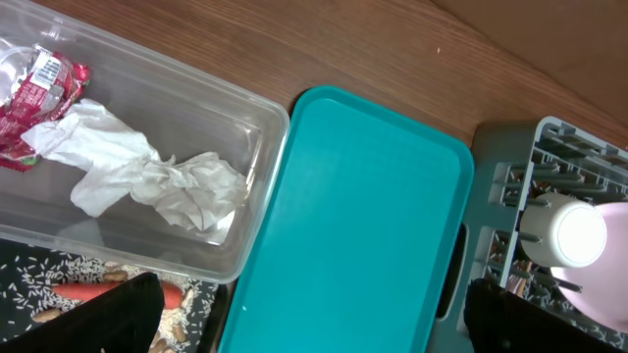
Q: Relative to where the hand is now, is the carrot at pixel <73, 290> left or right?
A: The lateral correction needed for the carrot at pixel <73, 290> is to the left.
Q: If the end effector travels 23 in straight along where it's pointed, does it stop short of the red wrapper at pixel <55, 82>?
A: no
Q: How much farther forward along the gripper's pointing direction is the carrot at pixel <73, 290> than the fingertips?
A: Only counting the approach direction, the carrot at pixel <73, 290> is forward of the fingertip plane by 0.184 m.
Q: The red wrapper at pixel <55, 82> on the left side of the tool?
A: yes
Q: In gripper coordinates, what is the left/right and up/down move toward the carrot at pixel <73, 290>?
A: Aligning the claw with the carrot at pixel <73, 290> in the gripper frame takes 0.265 m left and 0.191 m down.
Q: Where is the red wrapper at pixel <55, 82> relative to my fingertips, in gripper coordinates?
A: The fingertips will meet the red wrapper at pixel <55, 82> after a gripper-frame move of 0.246 m left, 0.021 m up and 0.236 m forward.
